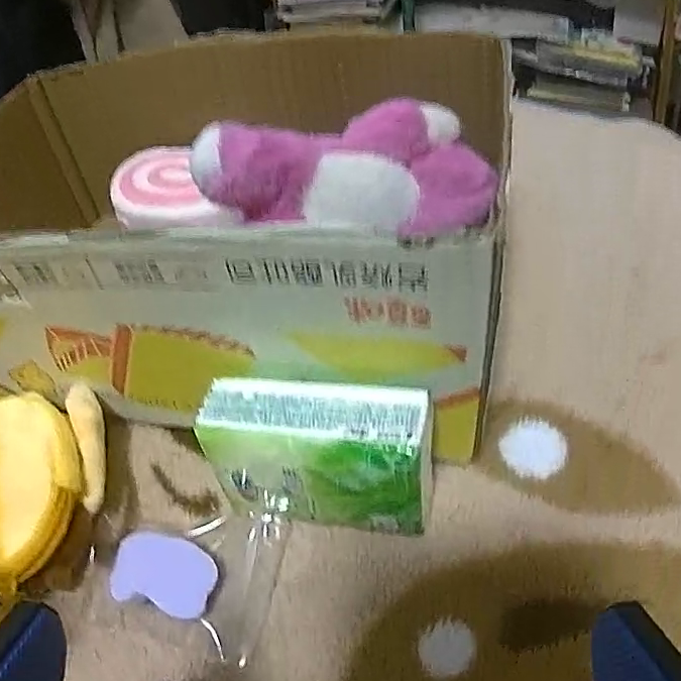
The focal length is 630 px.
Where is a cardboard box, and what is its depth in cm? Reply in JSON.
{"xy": [9, 250], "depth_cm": 17.8}
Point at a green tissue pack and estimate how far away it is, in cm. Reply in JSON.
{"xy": [334, 455], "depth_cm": 19.1}
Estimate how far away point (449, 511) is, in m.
0.227
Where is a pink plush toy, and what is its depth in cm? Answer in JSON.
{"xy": [402, 174], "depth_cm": 20.0}
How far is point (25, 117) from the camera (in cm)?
27.3
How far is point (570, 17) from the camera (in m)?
0.827
